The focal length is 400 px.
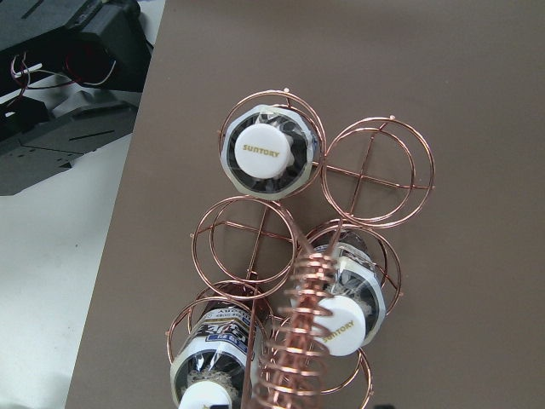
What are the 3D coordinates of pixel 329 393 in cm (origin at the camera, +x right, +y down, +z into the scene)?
(6.4, 20.9, 44.5)

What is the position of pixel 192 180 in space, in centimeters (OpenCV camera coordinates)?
(-9.1, -3.0, 44.6)

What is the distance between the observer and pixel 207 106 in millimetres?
440

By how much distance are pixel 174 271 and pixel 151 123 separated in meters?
0.170

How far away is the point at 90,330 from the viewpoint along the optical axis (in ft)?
1.533

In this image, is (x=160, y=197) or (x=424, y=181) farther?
(x=160, y=197)

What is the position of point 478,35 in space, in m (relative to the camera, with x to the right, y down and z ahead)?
(0.213, -0.178, 0.410)

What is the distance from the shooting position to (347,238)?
38.6 centimetres

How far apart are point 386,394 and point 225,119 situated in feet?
1.160

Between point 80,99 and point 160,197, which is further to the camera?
point 80,99

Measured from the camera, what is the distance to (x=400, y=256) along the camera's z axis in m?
0.430

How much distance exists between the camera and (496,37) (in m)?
0.409

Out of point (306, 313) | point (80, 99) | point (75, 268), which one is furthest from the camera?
point (75, 268)

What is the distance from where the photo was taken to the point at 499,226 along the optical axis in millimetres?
419

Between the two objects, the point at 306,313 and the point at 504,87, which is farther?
the point at 504,87

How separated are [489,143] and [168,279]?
0.380m

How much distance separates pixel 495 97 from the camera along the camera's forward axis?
0.412m

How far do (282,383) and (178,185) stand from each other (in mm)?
272

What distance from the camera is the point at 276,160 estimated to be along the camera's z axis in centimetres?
22.6

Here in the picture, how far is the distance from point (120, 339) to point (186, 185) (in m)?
0.199

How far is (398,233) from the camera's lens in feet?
1.407

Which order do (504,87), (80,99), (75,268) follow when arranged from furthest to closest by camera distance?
(75,268)
(80,99)
(504,87)

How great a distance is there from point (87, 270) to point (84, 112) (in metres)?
0.257
